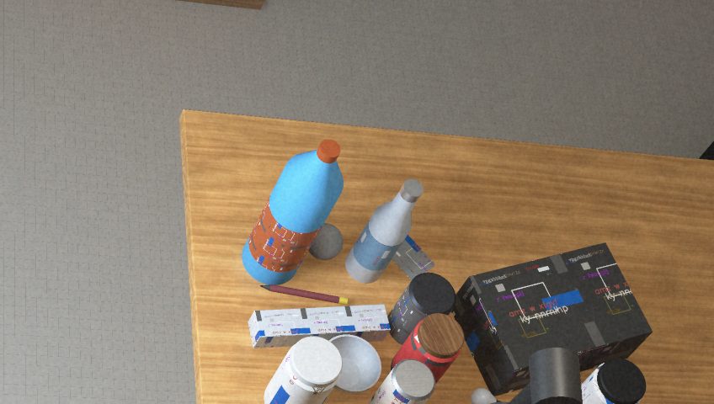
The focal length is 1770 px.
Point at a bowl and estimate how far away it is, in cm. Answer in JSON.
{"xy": [357, 364], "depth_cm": 262.3}
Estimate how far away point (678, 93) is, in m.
4.425
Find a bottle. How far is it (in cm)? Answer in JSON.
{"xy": [294, 215], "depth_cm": 249.7}
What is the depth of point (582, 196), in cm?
293.6
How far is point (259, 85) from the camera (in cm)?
402.4
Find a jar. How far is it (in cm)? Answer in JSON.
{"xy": [615, 384], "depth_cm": 257.7}
